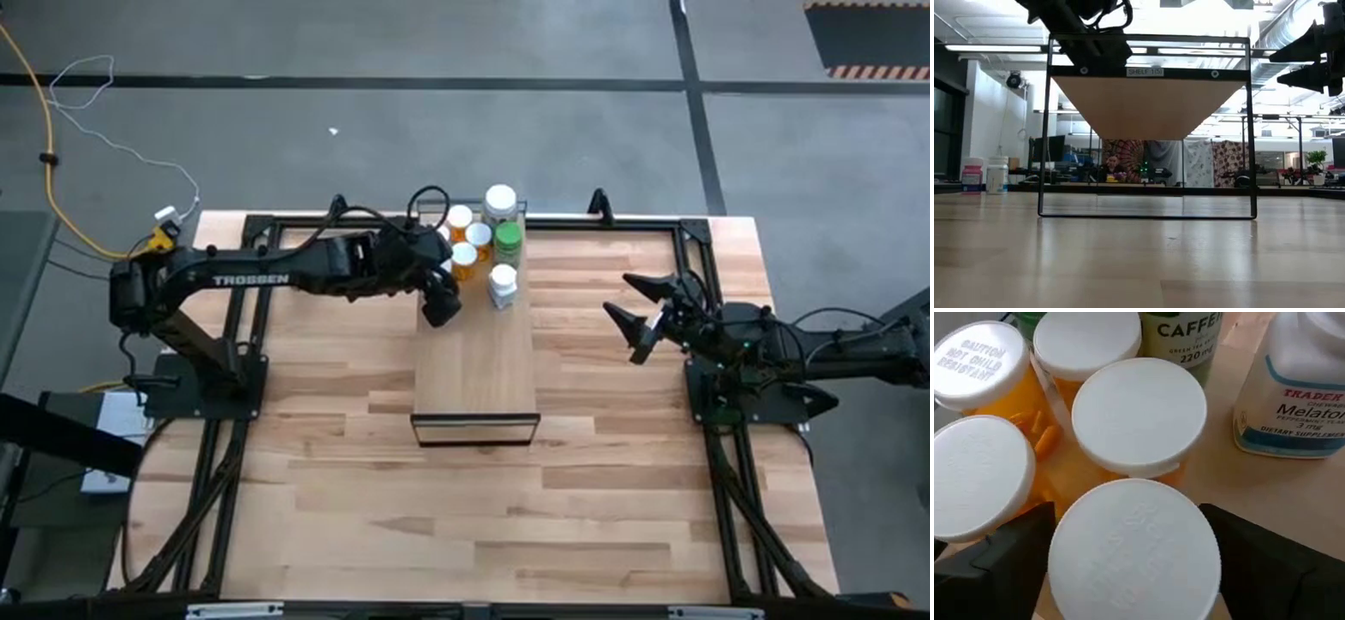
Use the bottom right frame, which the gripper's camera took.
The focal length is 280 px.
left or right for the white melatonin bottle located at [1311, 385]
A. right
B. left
A
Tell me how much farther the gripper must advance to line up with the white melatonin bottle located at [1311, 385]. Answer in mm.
7 mm.
